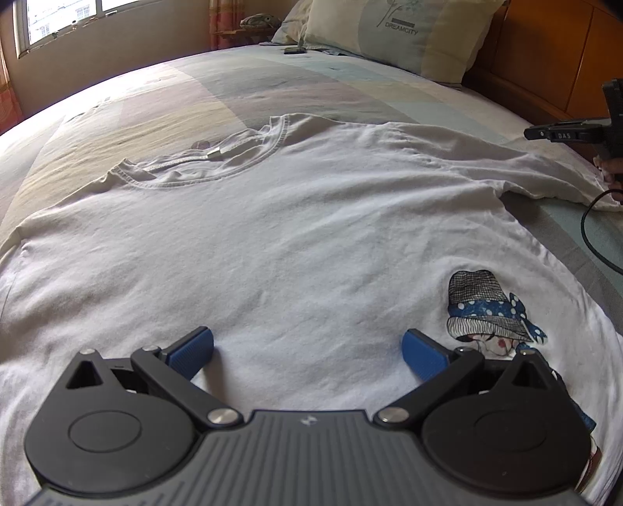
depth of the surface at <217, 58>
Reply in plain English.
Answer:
In camera coordinates, the surface at <217, 58> has a depth of 82.2cm.
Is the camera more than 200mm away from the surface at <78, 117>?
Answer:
Yes.
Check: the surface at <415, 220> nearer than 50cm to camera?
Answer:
Yes.
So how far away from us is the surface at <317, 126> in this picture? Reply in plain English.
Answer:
The surface at <317, 126> lies at roughly 31.5cm from the camera.
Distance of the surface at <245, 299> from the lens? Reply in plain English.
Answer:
Along the camera's viewing axis, the surface at <245, 299> is 16.4cm out.
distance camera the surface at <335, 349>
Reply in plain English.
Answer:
Relative to the camera, the surface at <335, 349> sits at a depth of 14.5cm.
